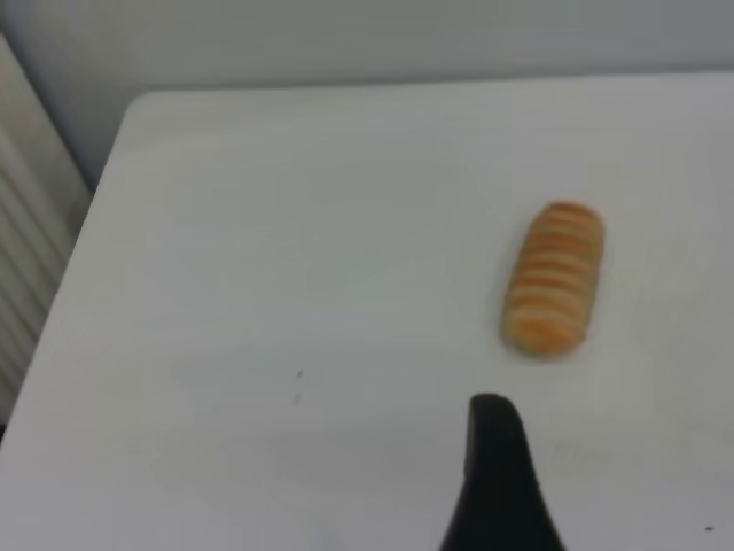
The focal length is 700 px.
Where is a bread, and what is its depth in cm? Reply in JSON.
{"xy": [552, 292], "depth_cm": 53.4}
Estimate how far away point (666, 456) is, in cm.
49.0
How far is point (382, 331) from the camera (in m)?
0.567
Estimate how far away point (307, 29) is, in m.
0.743
